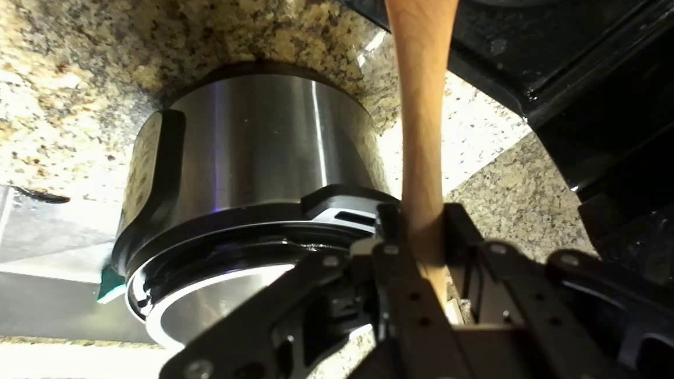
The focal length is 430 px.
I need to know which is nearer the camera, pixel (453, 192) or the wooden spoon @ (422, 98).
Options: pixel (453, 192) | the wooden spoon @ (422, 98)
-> the wooden spoon @ (422, 98)
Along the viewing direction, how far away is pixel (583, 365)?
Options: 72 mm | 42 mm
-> 72 mm
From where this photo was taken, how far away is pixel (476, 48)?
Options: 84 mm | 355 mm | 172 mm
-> 355 mm
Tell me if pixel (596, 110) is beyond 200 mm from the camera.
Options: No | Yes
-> Yes
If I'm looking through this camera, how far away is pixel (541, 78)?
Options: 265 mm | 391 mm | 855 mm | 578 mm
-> 391 mm
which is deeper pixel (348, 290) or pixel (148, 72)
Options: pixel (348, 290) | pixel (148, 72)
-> pixel (148, 72)
